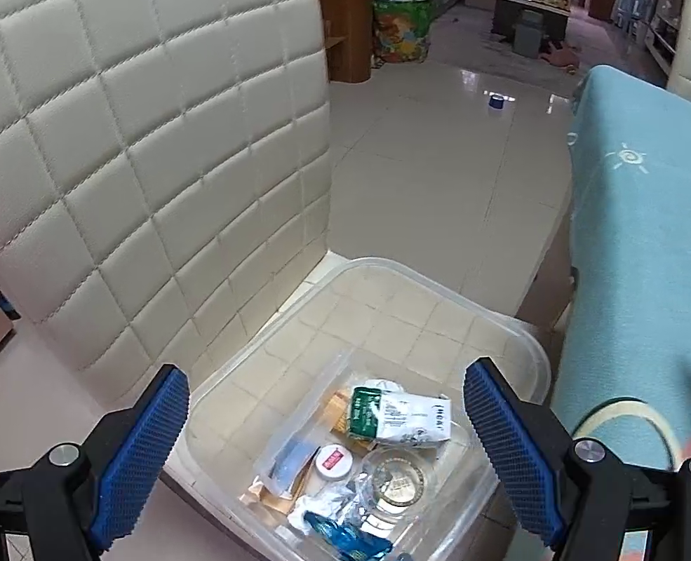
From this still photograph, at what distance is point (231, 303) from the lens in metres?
0.475

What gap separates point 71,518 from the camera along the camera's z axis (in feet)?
0.174

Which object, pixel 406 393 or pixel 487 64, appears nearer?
pixel 406 393

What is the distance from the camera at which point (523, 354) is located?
1.155 ft

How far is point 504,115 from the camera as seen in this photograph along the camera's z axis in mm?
1933

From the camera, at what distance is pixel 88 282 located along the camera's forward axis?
0.276 m

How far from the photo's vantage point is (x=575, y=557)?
1.96 inches

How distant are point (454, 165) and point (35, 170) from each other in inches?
62.09

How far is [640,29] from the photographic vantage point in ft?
11.096

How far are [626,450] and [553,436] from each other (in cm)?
11.3

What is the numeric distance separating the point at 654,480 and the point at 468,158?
172.6 cm

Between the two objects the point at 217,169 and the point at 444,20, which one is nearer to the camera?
the point at 217,169

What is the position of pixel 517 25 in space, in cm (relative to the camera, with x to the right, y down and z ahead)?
(126.5, -180.2, 252.7)

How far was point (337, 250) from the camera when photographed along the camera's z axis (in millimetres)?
1306

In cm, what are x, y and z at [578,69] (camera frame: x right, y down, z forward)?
(172.4, -149.6, 253.6)

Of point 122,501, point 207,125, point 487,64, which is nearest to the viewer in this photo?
point 122,501

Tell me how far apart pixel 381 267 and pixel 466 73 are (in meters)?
2.323

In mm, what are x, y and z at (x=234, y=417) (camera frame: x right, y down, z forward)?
(-128, 162, 476)

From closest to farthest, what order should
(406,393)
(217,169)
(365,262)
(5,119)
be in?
(5,119)
(217,169)
(365,262)
(406,393)

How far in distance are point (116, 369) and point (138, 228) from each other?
0.125 meters

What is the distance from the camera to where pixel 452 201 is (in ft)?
4.814

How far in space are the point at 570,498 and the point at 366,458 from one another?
38.5 centimetres
